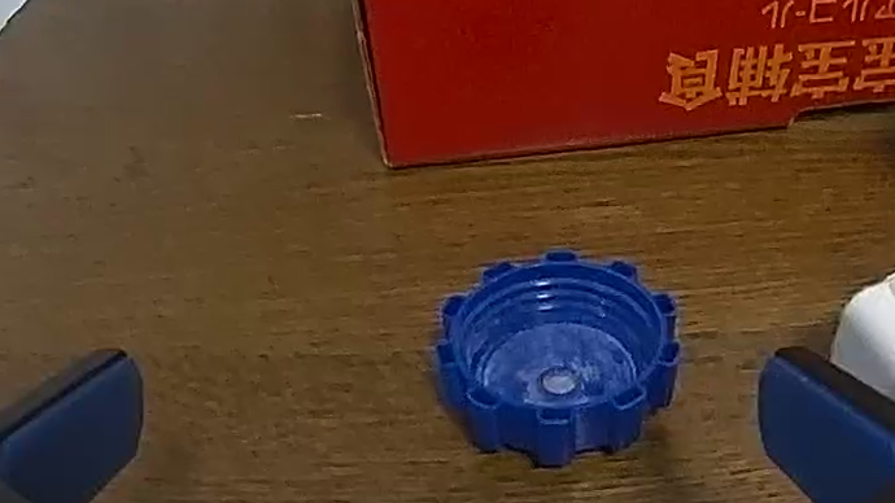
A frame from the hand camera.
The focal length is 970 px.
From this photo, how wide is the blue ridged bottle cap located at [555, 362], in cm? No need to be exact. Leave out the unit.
5
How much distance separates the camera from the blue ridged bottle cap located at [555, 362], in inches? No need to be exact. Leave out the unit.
8
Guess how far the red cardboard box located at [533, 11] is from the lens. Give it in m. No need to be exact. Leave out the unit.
0.27
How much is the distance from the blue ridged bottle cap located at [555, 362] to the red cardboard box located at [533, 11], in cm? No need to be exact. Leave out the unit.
10
